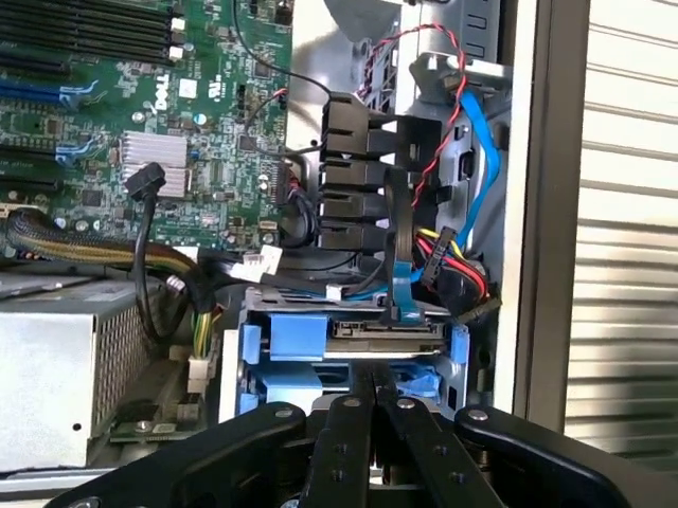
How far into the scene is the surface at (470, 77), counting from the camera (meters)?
0.216 m
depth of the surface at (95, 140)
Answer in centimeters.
29.9 cm
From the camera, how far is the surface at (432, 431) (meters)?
0.094 m
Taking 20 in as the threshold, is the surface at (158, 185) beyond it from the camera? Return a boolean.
False
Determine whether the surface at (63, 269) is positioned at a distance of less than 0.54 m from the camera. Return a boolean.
True
